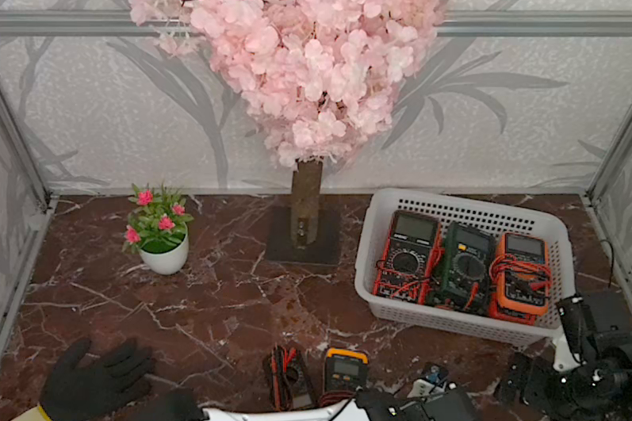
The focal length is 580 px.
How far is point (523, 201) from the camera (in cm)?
122.2
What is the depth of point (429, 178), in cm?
124.6
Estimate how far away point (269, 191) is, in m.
1.25
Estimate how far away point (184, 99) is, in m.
1.10
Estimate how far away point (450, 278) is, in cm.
99.6
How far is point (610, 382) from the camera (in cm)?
55.9
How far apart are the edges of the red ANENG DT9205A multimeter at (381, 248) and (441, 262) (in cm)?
10.7
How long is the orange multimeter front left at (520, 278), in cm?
16.9
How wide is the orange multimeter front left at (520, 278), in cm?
10.1
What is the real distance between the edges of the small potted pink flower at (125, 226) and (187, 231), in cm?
10.5
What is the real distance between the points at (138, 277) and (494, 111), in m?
0.75
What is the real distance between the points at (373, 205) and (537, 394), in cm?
46.7
